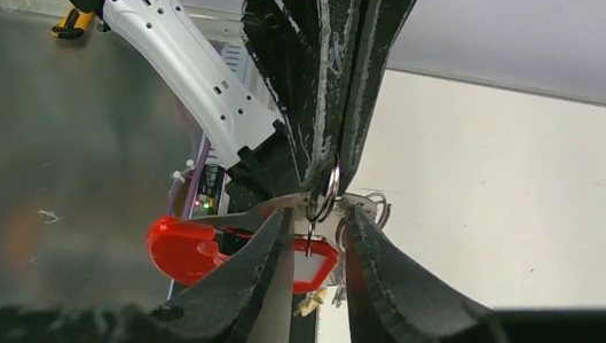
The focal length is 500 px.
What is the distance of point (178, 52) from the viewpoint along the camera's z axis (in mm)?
454

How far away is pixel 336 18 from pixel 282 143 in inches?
14.85

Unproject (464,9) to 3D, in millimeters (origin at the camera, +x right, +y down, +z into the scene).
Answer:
(235, -235, 699)

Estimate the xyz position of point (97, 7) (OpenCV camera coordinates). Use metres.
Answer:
(-0.179, -0.143, 0.433)

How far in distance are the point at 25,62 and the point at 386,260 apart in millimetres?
697

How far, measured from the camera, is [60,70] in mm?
660

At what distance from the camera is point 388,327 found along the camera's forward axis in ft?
0.21

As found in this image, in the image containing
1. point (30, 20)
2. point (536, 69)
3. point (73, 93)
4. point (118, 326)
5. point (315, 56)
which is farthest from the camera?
point (536, 69)

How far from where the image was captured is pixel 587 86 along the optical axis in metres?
0.81

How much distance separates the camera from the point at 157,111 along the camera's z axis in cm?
65.3

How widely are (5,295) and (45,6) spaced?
16.13 inches

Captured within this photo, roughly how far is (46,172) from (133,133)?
108mm

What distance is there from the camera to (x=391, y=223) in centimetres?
62.5

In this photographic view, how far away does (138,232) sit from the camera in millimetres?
576

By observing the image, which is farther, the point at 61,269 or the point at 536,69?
the point at 536,69

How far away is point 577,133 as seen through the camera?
0.74 m

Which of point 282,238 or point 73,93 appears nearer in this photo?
point 282,238

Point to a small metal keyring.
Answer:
(330, 197)
